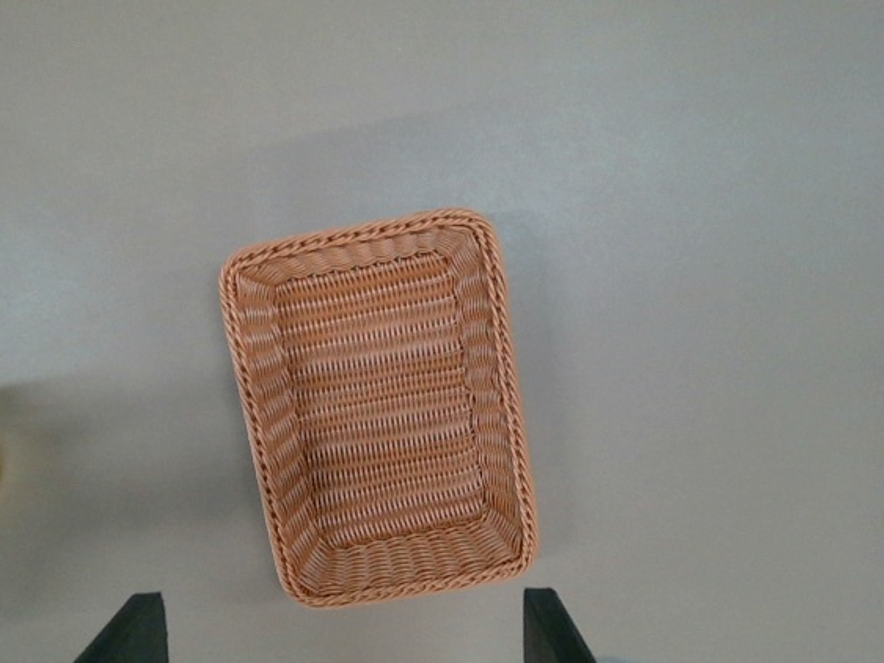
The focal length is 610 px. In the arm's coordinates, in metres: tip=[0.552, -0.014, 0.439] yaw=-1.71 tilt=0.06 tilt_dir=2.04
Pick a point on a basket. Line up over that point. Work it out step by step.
Basket: pixel (372, 352)
Spot straight below the gripper: (390, 374)
Offset right in the picture ≈ -0.016 m
Offset up in the picture ≈ 0.021 m
Picture right, in the arm's axes = (cos(yaw), sin(yaw)) = (cos(-1.71), sin(-1.71)) = (-0.139, -0.990)
Picture up, in the arm's axes = (-sin(yaw), cos(yaw)) = (0.990, -0.139)
Move = offset right × picture right + offset up × picture up = -0.016 × (-0.139, -0.990) + 0.021 × (0.990, -0.139) = (0.023, 0.013) m
Goal = tip + move = (0.552, -0.014) + (0.023, 0.013) = (0.575, -0.001) m
Length of the move = √(0.023² + 0.013²) = 0.026 m
Lined up already (within 0.02 m)? 0.026 ≥ 0.02, so no
